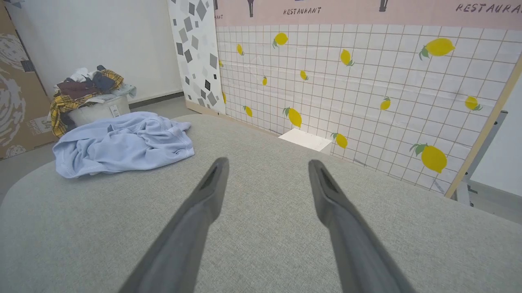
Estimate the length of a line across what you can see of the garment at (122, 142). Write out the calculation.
Real size ~ 28.7 cm
Edges: (53, 150), (187, 135)
Size in pixels = sqrt((187 - 53)**2 + (150 - 135)**2) = 135 px
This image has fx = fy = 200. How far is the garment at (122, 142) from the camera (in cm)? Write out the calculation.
Distance from the camera = focal length * real size / size in pixels = 200 * 28.7 / 135 = 42.5 cm
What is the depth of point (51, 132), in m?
1.278
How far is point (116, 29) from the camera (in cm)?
152.1
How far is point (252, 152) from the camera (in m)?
0.434
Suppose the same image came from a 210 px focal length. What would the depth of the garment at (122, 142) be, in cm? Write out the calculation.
Distance from the camera = focal length * real size / size in pixels = 210 * 28.7 / 135 = 44.6 cm
